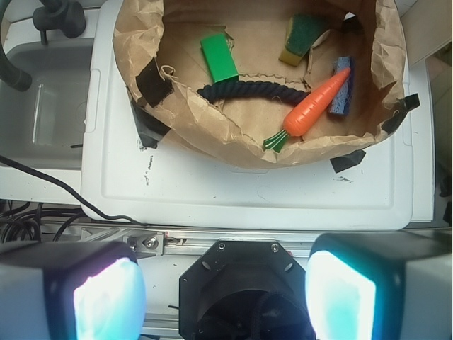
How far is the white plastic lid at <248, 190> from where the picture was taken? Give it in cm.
28.2
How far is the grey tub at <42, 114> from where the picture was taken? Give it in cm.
37.1
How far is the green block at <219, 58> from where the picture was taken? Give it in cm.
27.2
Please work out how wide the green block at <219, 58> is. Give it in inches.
1.2
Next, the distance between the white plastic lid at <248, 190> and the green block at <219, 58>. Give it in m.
0.161
